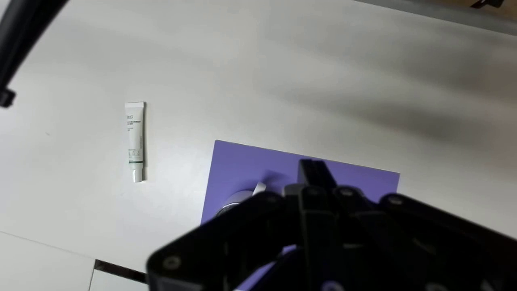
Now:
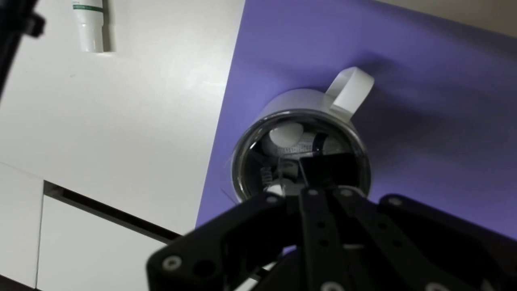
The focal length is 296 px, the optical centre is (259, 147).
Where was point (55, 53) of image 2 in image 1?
[113, 183]
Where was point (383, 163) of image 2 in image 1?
hidden
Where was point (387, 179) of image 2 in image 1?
hidden
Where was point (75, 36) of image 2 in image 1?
[126, 174]
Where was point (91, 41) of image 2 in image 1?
[137, 177]
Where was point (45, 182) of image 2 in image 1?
[96, 260]
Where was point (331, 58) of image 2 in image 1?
[255, 175]
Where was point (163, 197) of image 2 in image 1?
hidden
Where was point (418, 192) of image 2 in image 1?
hidden
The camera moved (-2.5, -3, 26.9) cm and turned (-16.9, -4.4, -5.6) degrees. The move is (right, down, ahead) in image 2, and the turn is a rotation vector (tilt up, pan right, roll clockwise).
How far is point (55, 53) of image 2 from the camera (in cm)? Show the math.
Same point in image 1: (113, 183)
Lens distortion: small
Corrected for the turn = (113, 183) rotated by (16.9, 4.4, 5.6) degrees = (140, 82)
Disparity in x = 140 − 55 = 85 px
Pixels from centre = 140 − 259 = -119 px
Depth = (focal length × move right − pixels from centre × move ahead) / disparity = (296 × (-2.5) − (-119) × 26.9) / 85 = (-740 − (-3201.1)) / 85 = 2461.1 / 85 = 29.0 cm
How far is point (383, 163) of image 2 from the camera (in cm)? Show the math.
Same point in image 1: hidden, so can't triangulate
Depth ≈ 26.6 cm
